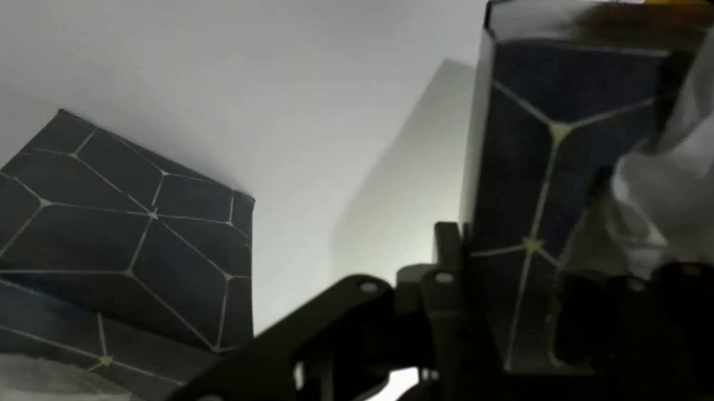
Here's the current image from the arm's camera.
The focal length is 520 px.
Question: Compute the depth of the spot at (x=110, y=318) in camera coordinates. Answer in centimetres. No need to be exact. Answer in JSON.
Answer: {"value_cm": 17}

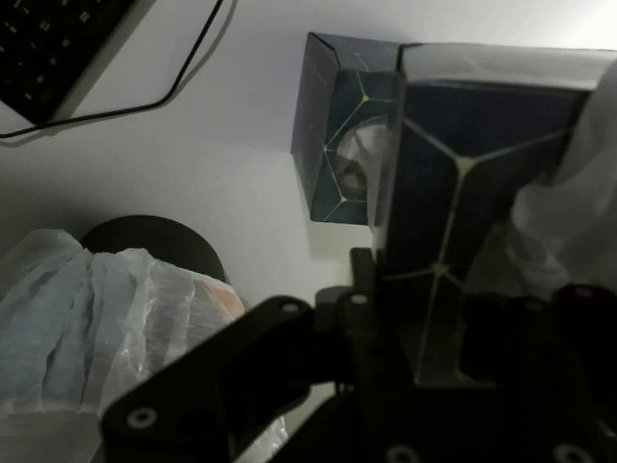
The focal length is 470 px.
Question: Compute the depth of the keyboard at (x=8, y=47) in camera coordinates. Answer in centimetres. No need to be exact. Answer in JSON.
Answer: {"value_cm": 36}

